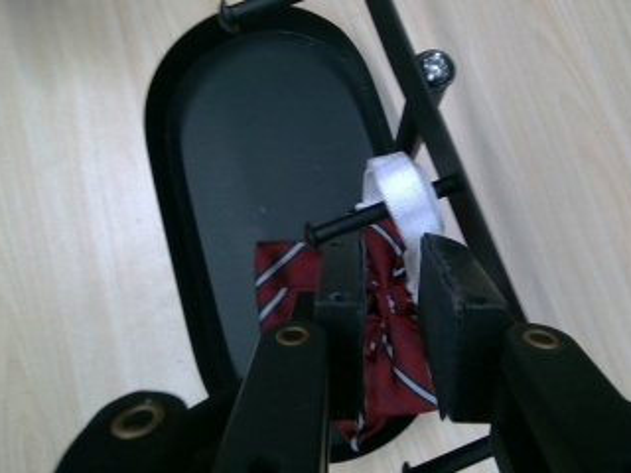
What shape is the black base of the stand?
A long oval with rounded ends
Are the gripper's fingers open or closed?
Partly open
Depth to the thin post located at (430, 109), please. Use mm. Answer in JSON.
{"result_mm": 102}
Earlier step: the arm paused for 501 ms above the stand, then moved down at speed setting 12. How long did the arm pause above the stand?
501 ms
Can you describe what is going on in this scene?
A black gripper is reaching down around a dark red striped piece of fabric with a white strap. The strap is looped over a thin black peg on a stand, above a black base. Everything rests on a pale wood-grain surface.
